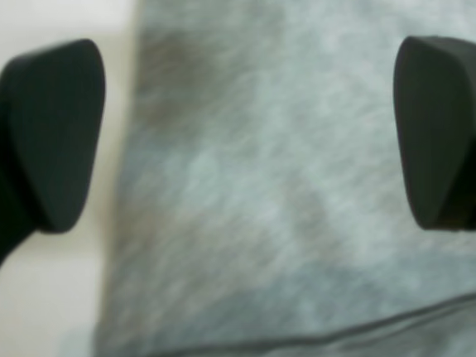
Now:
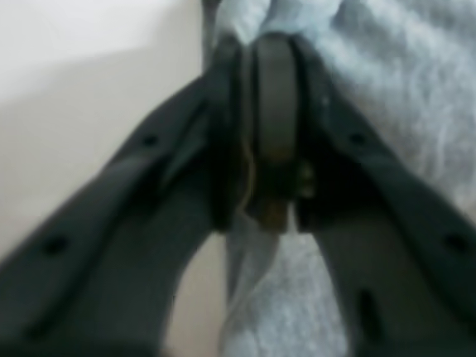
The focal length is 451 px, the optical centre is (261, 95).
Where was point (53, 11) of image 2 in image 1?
[91, 11]
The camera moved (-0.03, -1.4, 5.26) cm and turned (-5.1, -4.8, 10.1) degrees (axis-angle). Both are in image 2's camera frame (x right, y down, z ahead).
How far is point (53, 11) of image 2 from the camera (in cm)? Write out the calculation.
Same point in image 1: (91, 11)
Lens distortion: small
Corrected for the turn = (91, 11) rotated by (5.1, 4.8, -10.1) degrees = (115, 0)
Parallax in x = 115 - 53 = 62 px
Pixels from centre = 115 - 261 = -146 px
Depth = (focal length * move right - pixels from centre * move ahead) / parallax = (451 * (-0.03) - (-146) * 5.26) / 62 = (-13.53 - (-767.96)) / 62 = 754.43 / 62 = 12.2 cm
